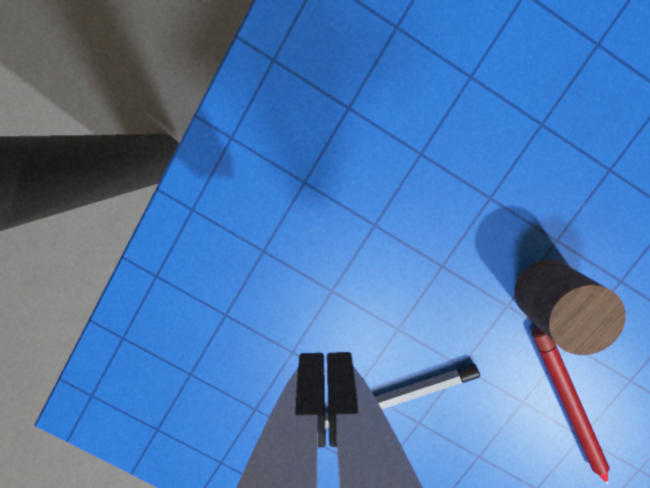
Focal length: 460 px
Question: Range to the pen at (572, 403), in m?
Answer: That's 0.263 m.

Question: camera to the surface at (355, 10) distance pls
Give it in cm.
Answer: 22.5 cm.

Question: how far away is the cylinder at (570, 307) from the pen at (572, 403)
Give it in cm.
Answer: Close to 8.3 cm.

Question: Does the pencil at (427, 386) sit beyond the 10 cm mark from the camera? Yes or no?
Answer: yes

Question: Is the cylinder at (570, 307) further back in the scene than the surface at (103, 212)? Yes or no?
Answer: no

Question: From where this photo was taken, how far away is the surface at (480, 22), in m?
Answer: The surface at (480, 22) sits about 0.225 m away.

